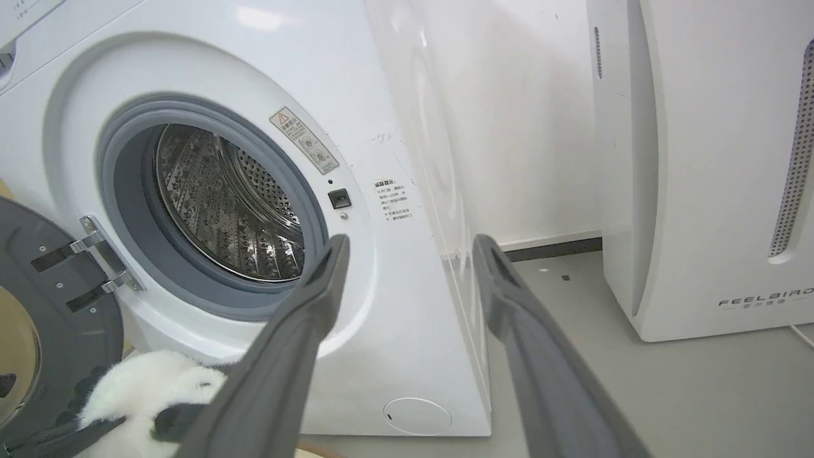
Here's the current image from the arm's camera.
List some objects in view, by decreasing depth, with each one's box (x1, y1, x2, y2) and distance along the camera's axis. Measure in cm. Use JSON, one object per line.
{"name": "white washing machine", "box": [0, 0, 490, 436], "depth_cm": 59.4}
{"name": "white air purifier", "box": [588, 0, 814, 342], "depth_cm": 37.5}
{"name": "black and white plush toy", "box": [78, 350, 229, 458], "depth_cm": 29.3}

